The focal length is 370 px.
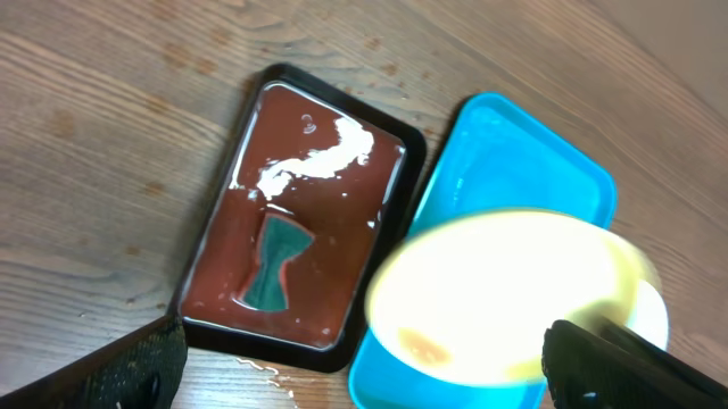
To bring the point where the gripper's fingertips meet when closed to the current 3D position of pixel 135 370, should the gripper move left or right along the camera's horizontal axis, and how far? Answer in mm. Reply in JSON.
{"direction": "left", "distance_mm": 46}

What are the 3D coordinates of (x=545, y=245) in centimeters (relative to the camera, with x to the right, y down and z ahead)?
(11.8, 2.7, 24.2)

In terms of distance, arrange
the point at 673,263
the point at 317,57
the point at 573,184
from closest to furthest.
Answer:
1. the point at 317,57
2. the point at 573,184
3. the point at 673,263

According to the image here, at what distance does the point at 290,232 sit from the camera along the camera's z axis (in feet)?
1.255

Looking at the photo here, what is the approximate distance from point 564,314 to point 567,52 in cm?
40.1

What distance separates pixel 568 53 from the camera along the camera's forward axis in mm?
511

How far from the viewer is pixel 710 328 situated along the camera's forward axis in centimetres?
69.0

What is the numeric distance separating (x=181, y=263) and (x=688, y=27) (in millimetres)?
821

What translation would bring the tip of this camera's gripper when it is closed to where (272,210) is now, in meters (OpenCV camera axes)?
(-0.093, -0.028, 0.280)

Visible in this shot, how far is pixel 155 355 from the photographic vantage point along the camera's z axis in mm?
82

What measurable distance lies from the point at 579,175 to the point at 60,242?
24.18 inches

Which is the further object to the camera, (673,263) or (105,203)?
(673,263)

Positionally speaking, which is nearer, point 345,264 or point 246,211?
point 246,211

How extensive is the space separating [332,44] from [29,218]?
317 millimetres

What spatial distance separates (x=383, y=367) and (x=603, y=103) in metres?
0.489

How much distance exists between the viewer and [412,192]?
40.7 cm

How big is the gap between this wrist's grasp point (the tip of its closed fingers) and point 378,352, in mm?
368

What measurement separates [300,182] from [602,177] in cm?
43.9

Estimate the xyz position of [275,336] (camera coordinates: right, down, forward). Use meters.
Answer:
(-0.094, 0.138, 0.386)

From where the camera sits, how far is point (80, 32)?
309mm

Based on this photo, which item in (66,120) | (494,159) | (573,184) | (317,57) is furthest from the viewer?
(573,184)

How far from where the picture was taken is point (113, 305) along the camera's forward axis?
0.332m

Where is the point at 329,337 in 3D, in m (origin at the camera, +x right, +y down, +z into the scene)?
(-0.040, 0.147, 0.408)

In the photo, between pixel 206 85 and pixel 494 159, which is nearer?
pixel 206 85

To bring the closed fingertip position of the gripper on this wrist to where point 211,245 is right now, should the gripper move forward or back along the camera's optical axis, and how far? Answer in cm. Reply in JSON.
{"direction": "forward", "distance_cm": 26.1}

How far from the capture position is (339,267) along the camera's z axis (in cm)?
40.6

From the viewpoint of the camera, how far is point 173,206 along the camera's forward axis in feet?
1.129
